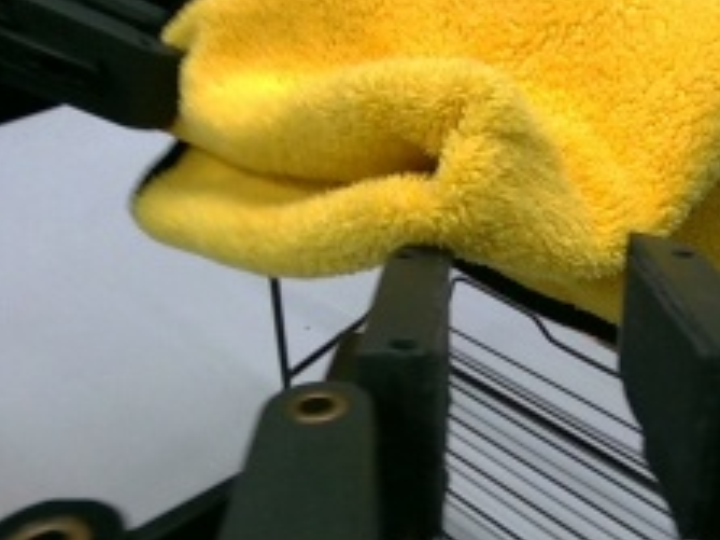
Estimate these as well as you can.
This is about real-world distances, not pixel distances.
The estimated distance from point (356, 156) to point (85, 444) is 30.3 cm.
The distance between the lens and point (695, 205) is 12.5 cm.
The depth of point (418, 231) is 11.9 cm.
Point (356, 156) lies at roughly 14.8 cm from the camera.
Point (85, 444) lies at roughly 39.2 cm from the camera.
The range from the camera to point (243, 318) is 46.6 cm.
